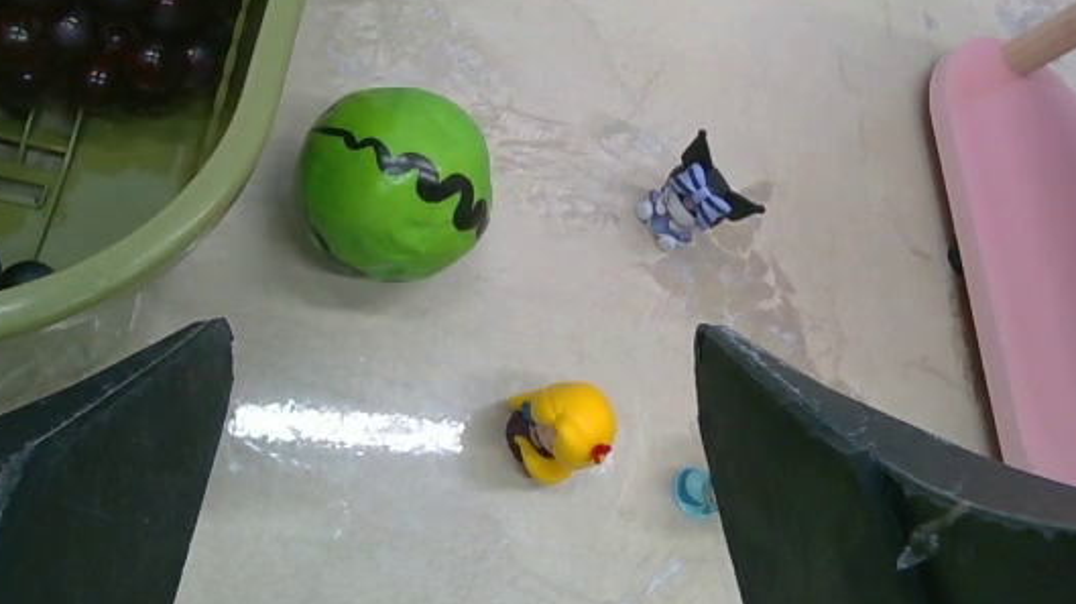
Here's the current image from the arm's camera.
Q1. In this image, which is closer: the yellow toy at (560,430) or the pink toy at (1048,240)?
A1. the yellow toy

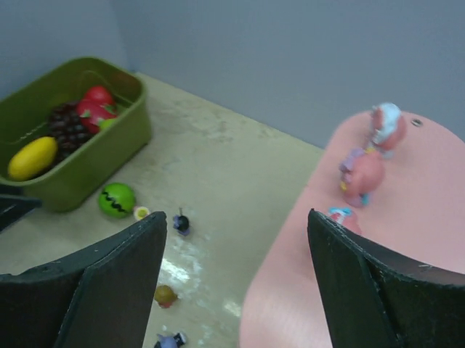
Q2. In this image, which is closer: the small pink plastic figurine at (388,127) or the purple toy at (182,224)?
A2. the small pink plastic figurine

